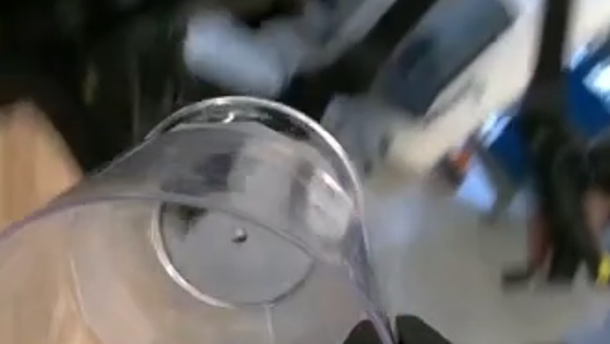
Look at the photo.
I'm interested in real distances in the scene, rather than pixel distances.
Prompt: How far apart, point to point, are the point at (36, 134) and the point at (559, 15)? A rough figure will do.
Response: about 51 cm

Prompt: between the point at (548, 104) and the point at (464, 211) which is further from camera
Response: the point at (464, 211)

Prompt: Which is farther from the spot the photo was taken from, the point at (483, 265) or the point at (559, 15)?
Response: the point at (483, 265)

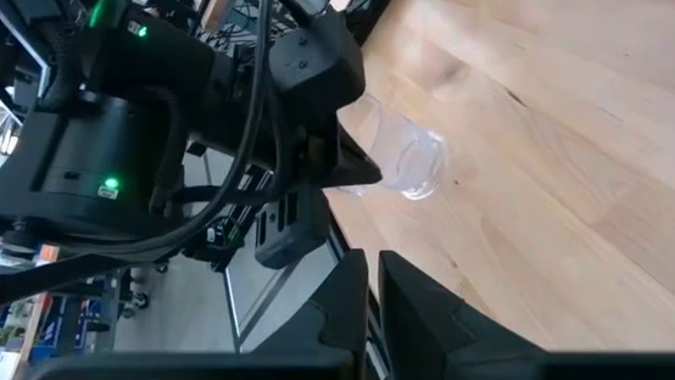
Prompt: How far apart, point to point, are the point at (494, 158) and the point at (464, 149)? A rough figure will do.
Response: about 4 cm

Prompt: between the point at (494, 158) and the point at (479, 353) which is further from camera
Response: the point at (494, 158)

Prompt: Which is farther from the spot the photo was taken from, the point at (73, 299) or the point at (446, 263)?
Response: the point at (73, 299)

